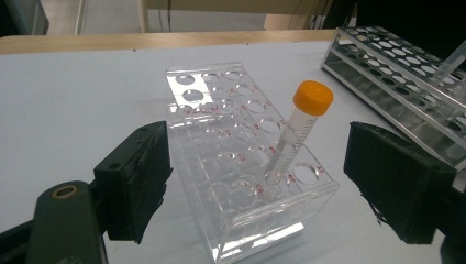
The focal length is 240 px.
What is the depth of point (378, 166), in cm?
8.2
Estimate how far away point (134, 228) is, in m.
0.067
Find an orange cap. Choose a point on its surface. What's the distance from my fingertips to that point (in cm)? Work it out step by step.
Where the fingertips would meet: at (254, 136), depth ≈ 11.2 cm
Orange cap: at (312, 98), depth ≈ 13.2 cm
Ahead = object depth − fingertip depth = 13.2 − 11.2 = 2.0 cm
Right of the fingertips ≈ 3.4 cm
Down from the fingertips ≈ -2.1 cm
Straight-line distance = √(ahead² + right² + down²) = √(2.0² + 3.4² + (-2.1)²) = 4.5 cm
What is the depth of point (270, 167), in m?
0.159
